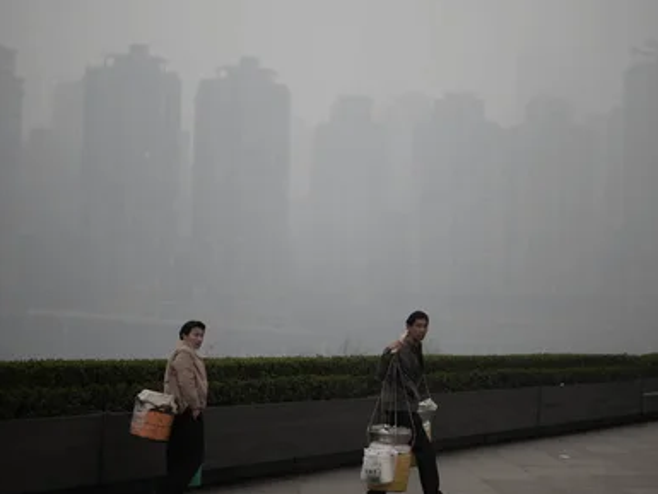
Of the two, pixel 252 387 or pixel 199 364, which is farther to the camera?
pixel 252 387

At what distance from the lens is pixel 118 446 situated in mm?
9393

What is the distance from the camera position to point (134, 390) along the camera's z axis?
32.4 feet

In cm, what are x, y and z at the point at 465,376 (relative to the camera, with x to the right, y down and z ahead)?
(190, 181, 1440)

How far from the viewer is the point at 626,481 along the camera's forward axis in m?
11.2

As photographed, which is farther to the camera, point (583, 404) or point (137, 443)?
point (583, 404)

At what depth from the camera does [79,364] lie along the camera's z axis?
381 inches

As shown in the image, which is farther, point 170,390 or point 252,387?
point 252,387

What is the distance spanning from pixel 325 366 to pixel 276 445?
1.60 meters

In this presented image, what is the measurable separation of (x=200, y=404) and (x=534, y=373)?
7.82m

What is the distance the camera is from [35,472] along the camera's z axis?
8.63m

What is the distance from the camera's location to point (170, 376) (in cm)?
927

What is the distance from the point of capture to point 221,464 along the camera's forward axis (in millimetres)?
10330

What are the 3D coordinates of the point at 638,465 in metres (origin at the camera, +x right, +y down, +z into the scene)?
(3.74, 2.65, 12.49)

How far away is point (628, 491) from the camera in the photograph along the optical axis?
1043cm

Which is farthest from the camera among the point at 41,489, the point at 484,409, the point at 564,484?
the point at 484,409

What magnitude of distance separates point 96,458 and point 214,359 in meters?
2.21

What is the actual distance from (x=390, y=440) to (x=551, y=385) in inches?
287

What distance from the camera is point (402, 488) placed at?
9316 millimetres

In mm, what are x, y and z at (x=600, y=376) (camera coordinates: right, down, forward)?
(4657, 2228, 17679)

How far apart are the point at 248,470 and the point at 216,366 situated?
45.0 inches

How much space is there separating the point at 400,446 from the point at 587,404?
8311 mm

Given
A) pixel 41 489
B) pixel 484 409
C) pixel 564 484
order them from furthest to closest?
pixel 484 409, pixel 564 484, pixel 41 489
